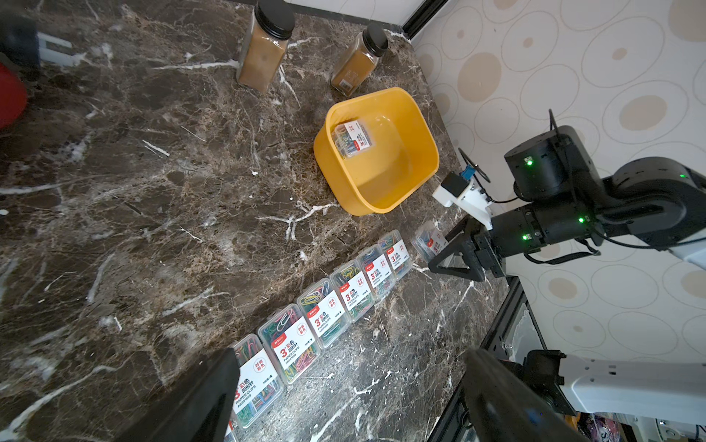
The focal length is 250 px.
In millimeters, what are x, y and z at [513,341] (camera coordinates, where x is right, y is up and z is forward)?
(408, -282, 615)

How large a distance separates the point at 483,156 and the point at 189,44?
27.00 inches

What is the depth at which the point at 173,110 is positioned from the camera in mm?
286

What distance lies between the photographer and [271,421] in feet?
0.905

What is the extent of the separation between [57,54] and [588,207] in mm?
546

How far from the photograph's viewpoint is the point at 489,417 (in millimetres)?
80

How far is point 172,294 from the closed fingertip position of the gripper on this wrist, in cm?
23.7

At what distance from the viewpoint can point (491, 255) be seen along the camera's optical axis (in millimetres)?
332

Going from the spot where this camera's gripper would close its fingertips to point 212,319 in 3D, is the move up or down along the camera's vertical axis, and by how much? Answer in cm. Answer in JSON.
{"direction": "down", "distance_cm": 4.8}

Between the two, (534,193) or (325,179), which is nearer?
(534,193)

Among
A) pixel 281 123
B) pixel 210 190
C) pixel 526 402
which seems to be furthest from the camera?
pixel 281 123

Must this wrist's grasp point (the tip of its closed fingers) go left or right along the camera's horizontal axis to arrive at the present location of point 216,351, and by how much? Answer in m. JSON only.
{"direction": "left", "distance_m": 0.141}

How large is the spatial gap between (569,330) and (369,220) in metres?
0.683

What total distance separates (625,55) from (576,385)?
560 mm

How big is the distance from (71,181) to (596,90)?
2.737ft

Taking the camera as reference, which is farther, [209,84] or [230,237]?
[209,84]

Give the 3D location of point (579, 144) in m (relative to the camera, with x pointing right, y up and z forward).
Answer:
(0.253, 0.079, 0.272)

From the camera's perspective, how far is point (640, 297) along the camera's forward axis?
558 mm

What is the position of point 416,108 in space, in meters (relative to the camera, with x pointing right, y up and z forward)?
(0.127, 0.201, 0.475)

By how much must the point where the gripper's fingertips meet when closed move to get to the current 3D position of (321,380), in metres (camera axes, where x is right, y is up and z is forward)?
(-0.037, -0.143, 0.224)

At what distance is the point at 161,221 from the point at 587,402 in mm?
621

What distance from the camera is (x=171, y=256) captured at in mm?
255

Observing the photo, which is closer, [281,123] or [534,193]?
[534,193]

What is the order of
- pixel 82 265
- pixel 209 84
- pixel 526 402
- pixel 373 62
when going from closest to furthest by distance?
pixel 526 402 → pixel 82 265 → pixel 209 84 → pixel 373 62

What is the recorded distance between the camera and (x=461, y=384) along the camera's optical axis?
47.4cm

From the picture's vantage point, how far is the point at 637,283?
555mm

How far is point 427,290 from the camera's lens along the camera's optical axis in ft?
1.567
